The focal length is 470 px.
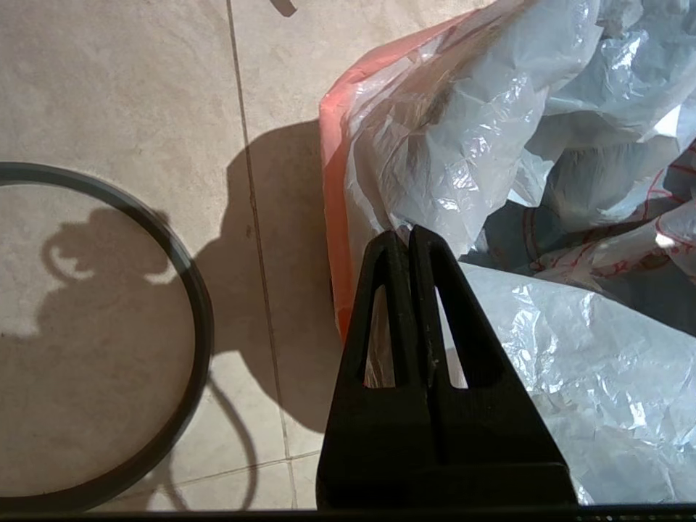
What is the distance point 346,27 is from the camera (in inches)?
15.52

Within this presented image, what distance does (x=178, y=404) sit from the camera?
0.376 m

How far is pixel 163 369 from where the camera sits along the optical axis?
0.372 meters

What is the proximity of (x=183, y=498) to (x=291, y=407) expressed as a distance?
0.364 feet

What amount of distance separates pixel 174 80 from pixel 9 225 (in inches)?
6.33

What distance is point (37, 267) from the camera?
34.8 centimetres

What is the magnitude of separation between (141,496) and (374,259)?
0.367 m

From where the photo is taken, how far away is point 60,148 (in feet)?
1.144

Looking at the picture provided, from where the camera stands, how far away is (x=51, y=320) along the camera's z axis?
35.1cm

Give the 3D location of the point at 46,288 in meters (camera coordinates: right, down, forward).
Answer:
(-0.224, 0.020, 0.350)

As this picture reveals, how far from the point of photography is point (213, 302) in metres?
0.380

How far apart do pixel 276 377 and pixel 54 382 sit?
0.165m

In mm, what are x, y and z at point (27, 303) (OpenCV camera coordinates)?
(-236, 31, 347)

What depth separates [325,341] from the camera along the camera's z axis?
0.403 m

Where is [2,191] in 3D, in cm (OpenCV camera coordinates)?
(-24.8, -5.0, 34.0)

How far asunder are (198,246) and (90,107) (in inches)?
5.02

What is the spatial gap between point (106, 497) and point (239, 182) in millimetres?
267

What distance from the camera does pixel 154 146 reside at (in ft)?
1.195
